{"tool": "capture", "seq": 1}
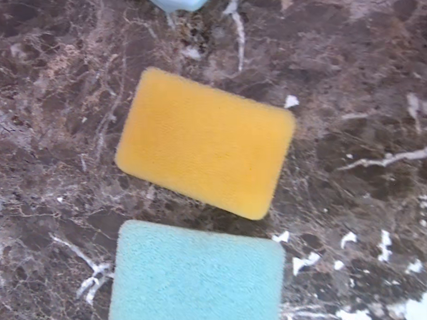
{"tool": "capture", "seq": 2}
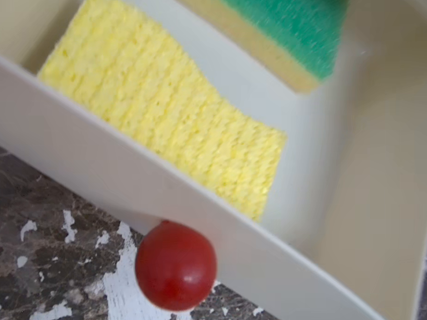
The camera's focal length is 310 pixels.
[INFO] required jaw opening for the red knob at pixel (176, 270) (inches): 1.1
